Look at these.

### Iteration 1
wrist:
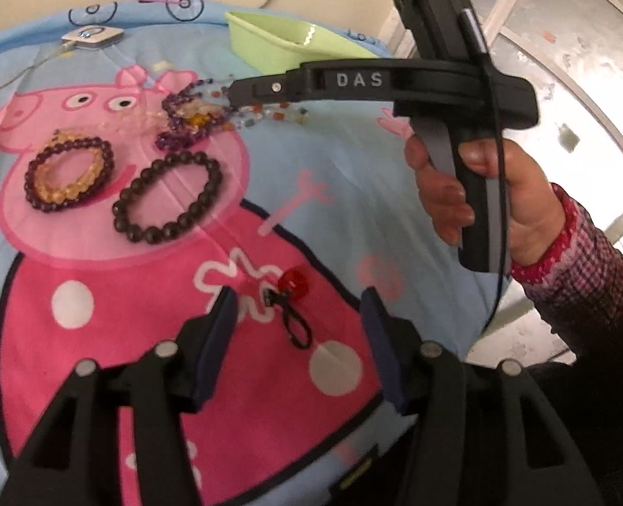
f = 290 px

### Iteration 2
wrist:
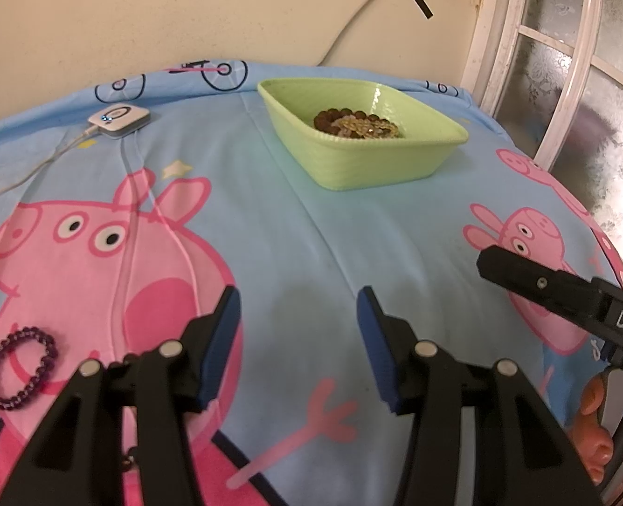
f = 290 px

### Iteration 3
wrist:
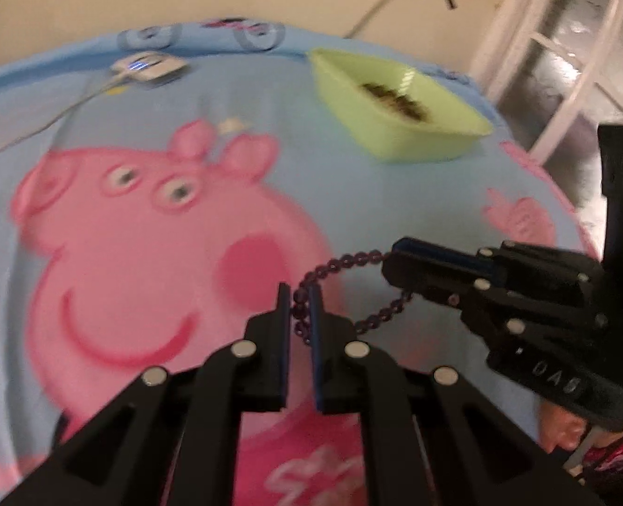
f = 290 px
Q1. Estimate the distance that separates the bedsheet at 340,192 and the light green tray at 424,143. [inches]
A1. 3.6 in

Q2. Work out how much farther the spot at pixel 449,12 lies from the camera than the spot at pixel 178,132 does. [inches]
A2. 7.2 in

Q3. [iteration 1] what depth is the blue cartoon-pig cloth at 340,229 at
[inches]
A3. 7.0 in

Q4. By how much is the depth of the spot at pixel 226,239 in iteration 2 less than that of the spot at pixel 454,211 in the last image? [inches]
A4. 2.1 in

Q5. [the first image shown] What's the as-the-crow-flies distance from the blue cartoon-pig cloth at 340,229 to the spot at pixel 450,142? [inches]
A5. 3.4 in

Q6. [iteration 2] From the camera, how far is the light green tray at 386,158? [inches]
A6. 8.0 in

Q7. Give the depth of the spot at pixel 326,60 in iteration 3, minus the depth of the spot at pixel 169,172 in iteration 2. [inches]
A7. 2.2 in

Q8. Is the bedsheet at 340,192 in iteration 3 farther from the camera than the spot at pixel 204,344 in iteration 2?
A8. yes

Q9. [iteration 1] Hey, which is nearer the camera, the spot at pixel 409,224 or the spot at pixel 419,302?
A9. the spot at pixel 419,302

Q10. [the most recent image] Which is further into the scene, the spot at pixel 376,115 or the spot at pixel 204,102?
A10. the spot at pixel 204,102

